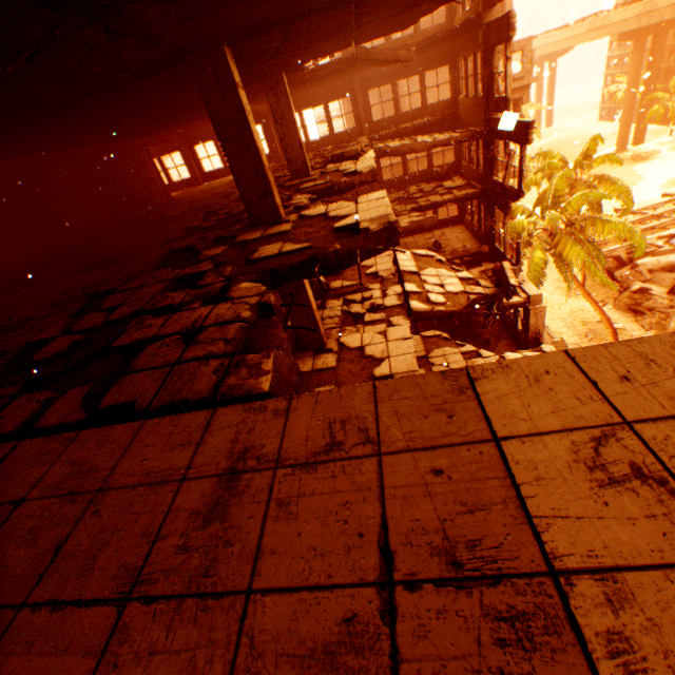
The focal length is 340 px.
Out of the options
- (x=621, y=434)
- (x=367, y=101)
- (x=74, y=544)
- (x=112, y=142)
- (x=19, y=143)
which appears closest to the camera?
(x=621, y=434)

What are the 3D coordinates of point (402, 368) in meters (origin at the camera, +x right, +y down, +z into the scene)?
(1.28, 0.61, 6.64)

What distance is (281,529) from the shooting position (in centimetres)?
151

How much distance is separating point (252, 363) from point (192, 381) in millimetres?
494

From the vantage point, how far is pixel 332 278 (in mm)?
11266

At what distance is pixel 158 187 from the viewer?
51.4 feet

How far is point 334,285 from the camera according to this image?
35.0 feet

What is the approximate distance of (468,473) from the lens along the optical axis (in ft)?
4.92

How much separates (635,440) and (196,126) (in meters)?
20.5

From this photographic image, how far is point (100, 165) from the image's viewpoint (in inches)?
491

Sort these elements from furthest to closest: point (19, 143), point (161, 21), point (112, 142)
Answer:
1. point (112, 142)
2. point (19, 143)
3. point (161, 21)

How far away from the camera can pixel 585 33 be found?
183 ft

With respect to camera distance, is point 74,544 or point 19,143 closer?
point 74,544

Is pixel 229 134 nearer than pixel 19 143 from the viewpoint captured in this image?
Yes

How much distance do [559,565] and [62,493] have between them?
8.49 ft

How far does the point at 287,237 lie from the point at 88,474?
4.26m

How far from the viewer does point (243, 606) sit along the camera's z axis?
1.30 m

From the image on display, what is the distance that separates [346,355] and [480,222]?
1403 centimetres

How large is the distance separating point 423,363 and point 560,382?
33.5 ft

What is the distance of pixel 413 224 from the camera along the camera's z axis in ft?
45.5

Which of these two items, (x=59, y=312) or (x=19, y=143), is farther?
(x=19, y=143)

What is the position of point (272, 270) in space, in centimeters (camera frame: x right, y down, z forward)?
(-86, -89, 446)

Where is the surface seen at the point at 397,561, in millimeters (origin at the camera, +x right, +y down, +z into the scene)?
(227, 855, 1288)
